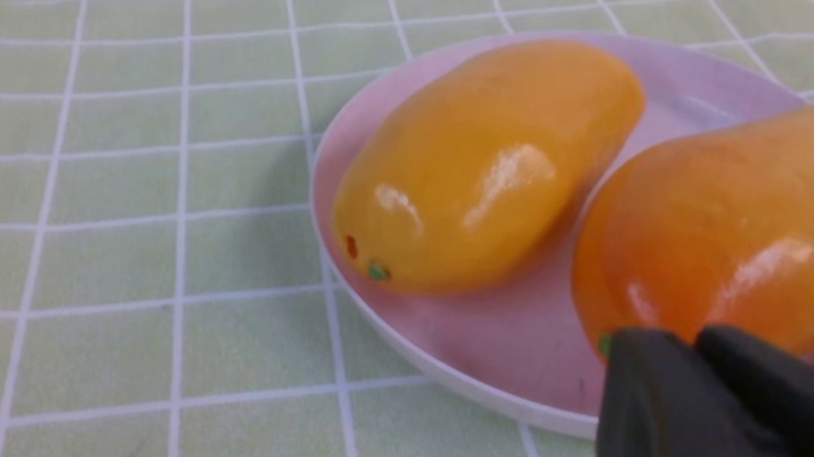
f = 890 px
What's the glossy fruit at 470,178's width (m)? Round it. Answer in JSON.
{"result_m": 0.06}
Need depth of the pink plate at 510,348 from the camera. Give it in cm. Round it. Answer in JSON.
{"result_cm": 27}
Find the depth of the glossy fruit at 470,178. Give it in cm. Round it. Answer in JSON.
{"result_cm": 25}
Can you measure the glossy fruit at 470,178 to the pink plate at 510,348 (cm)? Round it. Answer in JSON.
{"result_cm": 5}
